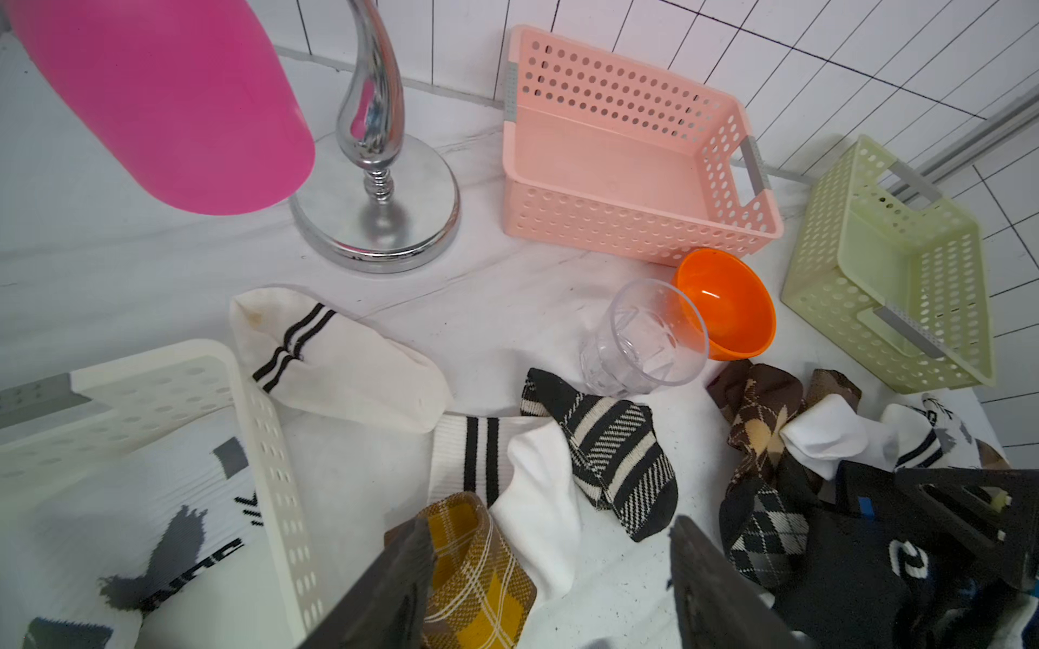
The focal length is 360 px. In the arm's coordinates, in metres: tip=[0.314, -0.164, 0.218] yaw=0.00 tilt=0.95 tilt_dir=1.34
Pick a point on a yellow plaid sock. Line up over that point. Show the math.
Yellow plaid sock: at (478, 568)
Spot straight below the gripper: (459, 519)
Error right in the picture ≈ 0.008 m
Error up in the picture ≈ -0.022 m
Picture right, in the arm's axes = (cos(yaw), sin(yaw)) = (cos(0.00), sin(0.00)) = (1.000, 0.000)
Picture up, in the arm's axes = (-sin(yaw), cos(yaw)) = (0.000, 1.000)
Move = error right × picture right + error up × picture up = 0.008 × (1.000, 0.000) + (-0.022) × (0.000, 1.000) = (0.008, -0.022) m
Goal = tip + move = (0.314, -0.164) + (0.008, -0.022) = (0.322, -0.186) m
Distance to move = √(0.008² + (-0.022)²) = 0.023 m
Lined up already (within 0.02 m)? 0.023 ≥ 0.02, so no
